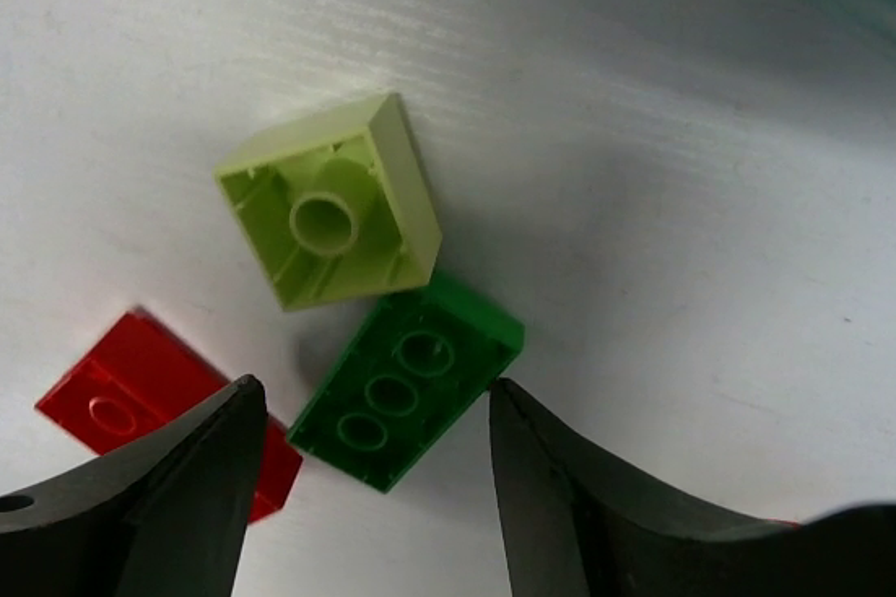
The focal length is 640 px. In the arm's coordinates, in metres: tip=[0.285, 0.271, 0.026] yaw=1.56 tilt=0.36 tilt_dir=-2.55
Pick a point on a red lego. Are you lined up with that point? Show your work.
Red lego: at (140, 378)
Where the gripper would land: (378, 387)
Error right in the image ≈ -0.059 m
Error up in the image ≈ -0.003 m
Image right, in the arm's axes = (cos(yaw), sin(yaw)) = (cos(1.56), sin(1.56)) = (0.011, 1.000)
Image up, in the arm's axes = (-sin(yaw), cos(yaw)) = (-1.000, 0.011)
Move = error right * image right + error up * image up = -0.059 * (0.011, 1.000) + (-0.003) * (-1.000, 0.011) = (0.002, -0.059) m
Target = tip + move = (0.285, 0.271) + (0.002, -0.059) = (0.287, 0.212) m
Length of the move = sqrt(0.002^2 + (-0.059)^2) = 0.059 m
Lined up (within 0.02 m)? 0.059 >= 0.02, so no
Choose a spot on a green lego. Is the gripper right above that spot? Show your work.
Green lego: at (326, 191)
Where the gripper would land: (378, 387)
Error right in the image ≈ -0.007 m
Error up in the image ≈ 0.053 m
Image right, in the arm's axes = (cos(yaw), sin(yaw)) = (cos(1.56), sin(1.56)) = (0.011, 1.000)
Image up, in the arm's axes = (-sin(yaw), cos(yaw)) = (-1.000, 0.011)
Move = error right * image right + error up * image up = -0.007 * (0.011, 1.000) + 0.053 * (-1.000, 0.011) = (-0.053, -0.006) m
Target = tip + move = (0.285, 0.271) + (-0.053, -0.006) = (0.232, 0.265) m
Length of the move = sqrt((-0.053)^2 + (-0.006)^2) = 0.053 m
Lined up (within 0.02 m)? 0.053 >= 0.02, so no
